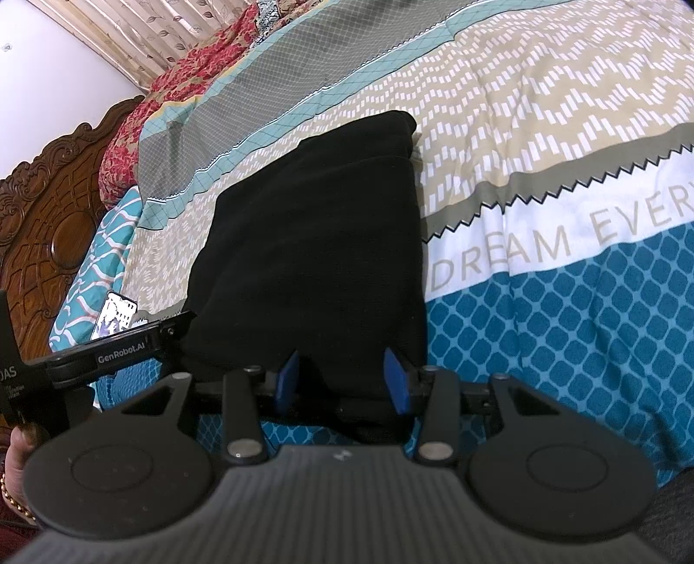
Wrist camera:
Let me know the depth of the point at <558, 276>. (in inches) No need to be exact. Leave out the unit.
5
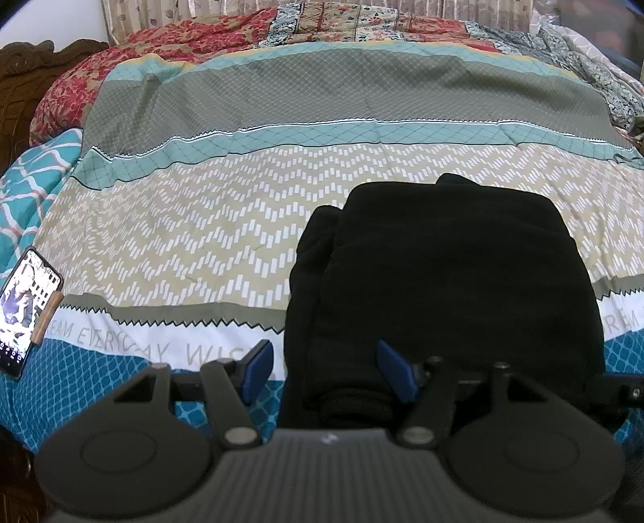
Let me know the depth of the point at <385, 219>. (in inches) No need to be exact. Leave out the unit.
9
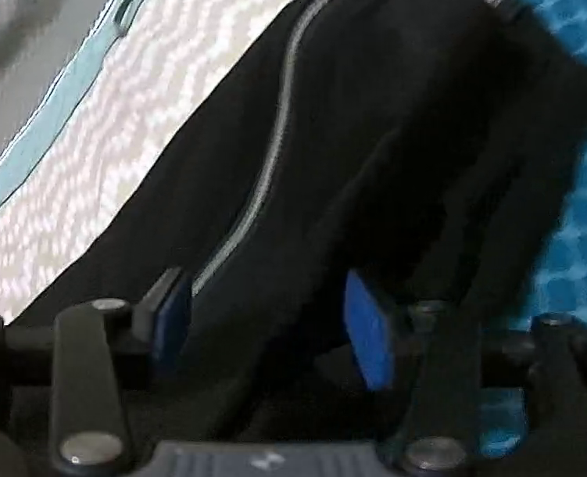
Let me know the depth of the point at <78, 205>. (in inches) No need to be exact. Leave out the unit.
13
